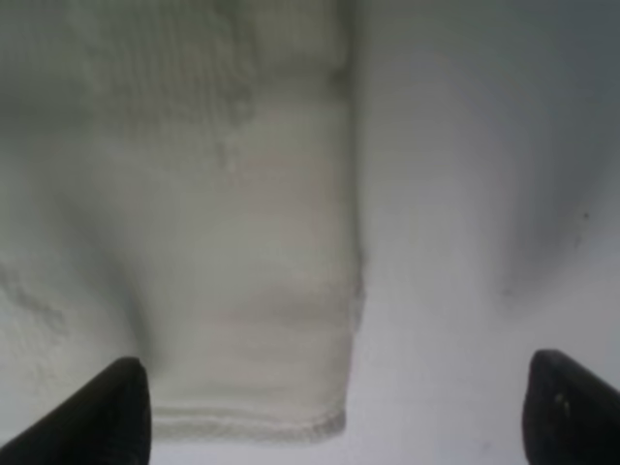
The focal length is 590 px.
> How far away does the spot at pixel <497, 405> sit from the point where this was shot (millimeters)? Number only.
153
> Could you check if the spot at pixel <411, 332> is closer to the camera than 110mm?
No
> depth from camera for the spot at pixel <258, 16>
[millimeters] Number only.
107
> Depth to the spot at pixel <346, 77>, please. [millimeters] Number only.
112
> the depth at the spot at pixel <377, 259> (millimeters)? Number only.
132
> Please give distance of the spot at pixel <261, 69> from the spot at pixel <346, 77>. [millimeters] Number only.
16
